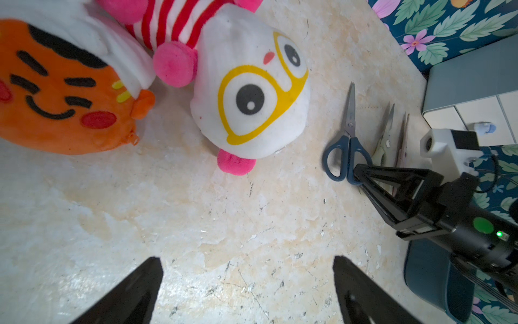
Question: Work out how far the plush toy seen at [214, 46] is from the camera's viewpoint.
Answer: 13.3 cm.

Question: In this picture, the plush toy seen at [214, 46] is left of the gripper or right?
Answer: Left.

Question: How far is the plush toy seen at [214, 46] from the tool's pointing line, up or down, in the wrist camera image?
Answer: 10.0 cm up.

